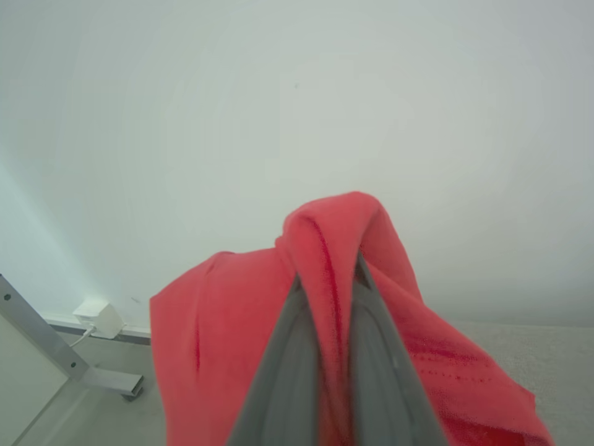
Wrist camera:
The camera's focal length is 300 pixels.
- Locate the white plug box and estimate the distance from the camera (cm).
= (99, 317), 81.9 centimeters
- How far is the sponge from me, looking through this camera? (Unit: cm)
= sponge not found
